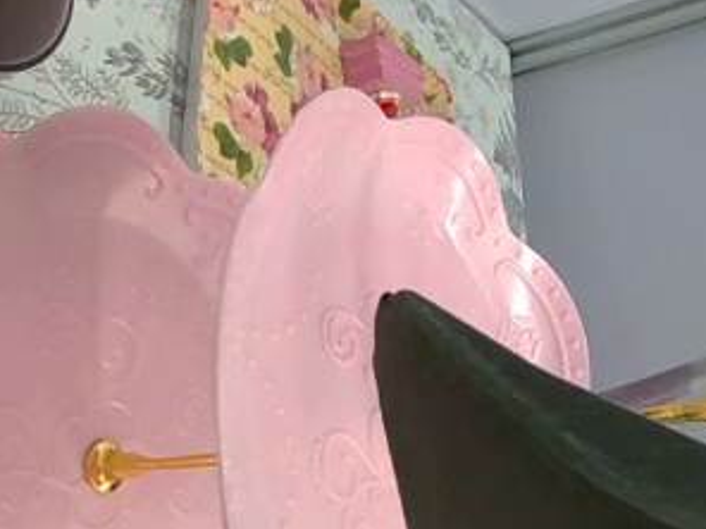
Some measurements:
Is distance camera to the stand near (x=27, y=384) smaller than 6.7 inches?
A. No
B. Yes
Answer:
A. No
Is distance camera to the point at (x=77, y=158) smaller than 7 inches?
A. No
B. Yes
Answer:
A. No
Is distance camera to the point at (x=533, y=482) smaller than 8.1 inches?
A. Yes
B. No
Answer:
A. Yes
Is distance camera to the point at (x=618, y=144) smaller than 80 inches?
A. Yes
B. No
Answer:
A. Yes
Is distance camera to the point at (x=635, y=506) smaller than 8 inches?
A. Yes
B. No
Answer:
A. Yes
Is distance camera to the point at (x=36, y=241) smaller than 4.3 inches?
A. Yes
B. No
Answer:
B. No
